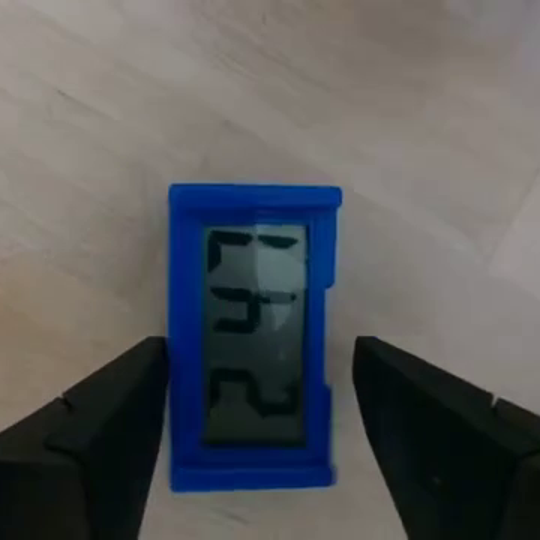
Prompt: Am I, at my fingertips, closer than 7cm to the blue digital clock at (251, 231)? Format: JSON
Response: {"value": true}

